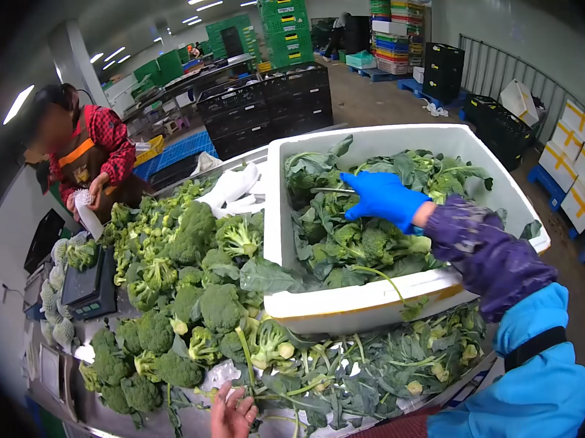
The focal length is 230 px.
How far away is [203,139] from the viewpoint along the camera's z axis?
248.4 centimetres

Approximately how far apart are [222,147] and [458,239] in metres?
2.09

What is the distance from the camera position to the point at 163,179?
1.71 metres

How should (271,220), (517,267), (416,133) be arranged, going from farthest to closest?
(416,133) → (271,220) → (517,267)

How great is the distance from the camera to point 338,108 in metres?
2.71

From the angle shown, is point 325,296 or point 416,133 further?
point 416,133

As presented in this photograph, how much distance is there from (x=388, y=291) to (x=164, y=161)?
272.7cm

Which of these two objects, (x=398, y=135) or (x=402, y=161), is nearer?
(x=402, y=161)

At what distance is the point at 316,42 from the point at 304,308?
6159 millimetres

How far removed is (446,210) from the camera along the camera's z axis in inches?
9.35

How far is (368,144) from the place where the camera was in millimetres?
551

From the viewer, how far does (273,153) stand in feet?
1.70

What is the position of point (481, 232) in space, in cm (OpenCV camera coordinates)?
(22.2, 1.5, 19.7)

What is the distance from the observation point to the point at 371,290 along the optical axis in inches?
11.21

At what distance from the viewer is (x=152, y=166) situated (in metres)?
2.37

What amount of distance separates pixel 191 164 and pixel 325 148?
1505 mm

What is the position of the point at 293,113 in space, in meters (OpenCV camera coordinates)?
(0.004, -0.964, 1.908)

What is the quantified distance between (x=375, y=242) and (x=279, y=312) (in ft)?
0.69

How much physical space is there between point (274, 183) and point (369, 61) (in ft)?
12.35

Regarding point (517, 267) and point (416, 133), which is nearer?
point (517, 267)

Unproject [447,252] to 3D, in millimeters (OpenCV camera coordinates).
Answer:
(196, 42, 236)

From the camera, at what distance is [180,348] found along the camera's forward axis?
44.1 cm

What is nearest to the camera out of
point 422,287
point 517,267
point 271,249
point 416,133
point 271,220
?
point 517,267
